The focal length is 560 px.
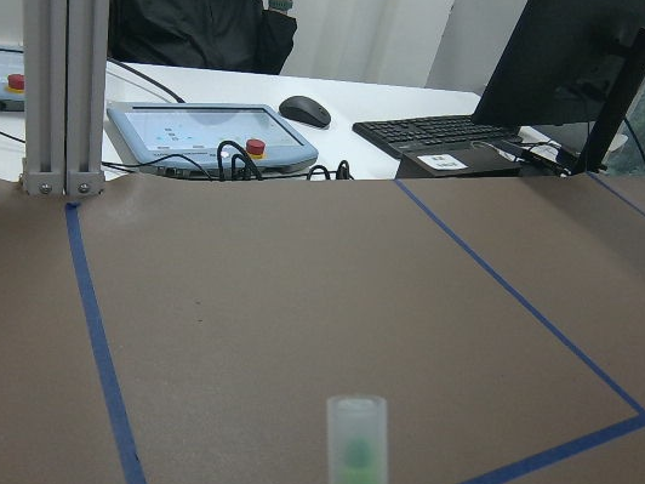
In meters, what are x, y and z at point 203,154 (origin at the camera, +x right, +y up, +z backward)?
(-0.178, 0.130, -0.834)

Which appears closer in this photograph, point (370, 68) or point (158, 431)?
point (158, 431)

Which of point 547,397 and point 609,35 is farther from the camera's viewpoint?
point 609,35

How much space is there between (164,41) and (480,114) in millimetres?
874

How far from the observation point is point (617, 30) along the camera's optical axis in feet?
3.236

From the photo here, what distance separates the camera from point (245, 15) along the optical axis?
1552 mm

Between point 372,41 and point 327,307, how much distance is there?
2.236 m

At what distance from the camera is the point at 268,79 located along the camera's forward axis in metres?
1.307

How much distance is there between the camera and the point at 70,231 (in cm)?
48.4

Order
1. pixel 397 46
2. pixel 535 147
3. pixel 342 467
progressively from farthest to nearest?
pixel 397 46
pixel 535 147
pixel 342 467

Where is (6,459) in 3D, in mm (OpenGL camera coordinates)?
(-172, -118, -306)

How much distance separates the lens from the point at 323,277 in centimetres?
52.0

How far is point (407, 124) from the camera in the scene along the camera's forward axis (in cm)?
122.9

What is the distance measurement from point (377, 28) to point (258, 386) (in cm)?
233.0

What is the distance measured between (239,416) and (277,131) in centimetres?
68.5

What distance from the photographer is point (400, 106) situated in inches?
54.27

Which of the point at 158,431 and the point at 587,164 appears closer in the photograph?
the point at 158,431

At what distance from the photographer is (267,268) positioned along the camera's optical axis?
1.671 ft

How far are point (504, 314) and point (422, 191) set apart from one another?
0.788 ft

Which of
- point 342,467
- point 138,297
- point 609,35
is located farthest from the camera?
point 609,35

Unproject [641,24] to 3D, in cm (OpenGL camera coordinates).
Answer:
(58.5, 39.7, -102.3)

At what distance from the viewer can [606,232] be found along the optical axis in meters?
0.765

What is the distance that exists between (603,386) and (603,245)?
0.293m
